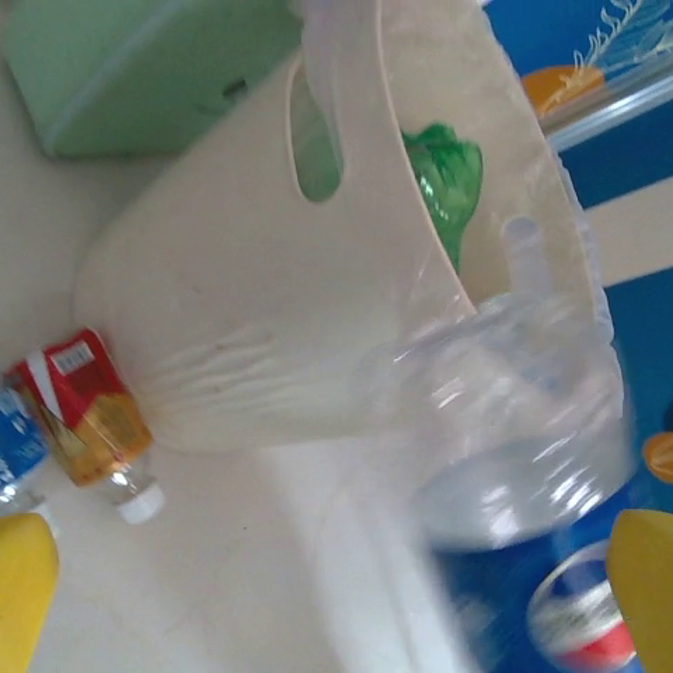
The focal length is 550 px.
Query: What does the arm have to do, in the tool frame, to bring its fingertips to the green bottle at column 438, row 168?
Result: right by 4.5cm, up by 3.6cm, forward by 16.3cm
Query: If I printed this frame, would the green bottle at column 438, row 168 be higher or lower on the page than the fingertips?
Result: higher
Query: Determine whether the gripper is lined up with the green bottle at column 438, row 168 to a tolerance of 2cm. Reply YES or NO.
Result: NO
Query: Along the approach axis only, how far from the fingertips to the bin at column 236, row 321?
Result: 19.6cm
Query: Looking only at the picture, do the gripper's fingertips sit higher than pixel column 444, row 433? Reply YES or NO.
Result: NO
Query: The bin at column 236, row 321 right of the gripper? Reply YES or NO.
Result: NO
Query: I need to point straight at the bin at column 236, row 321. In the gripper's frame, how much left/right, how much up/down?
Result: left by 4.7cm, down by 4.8cm
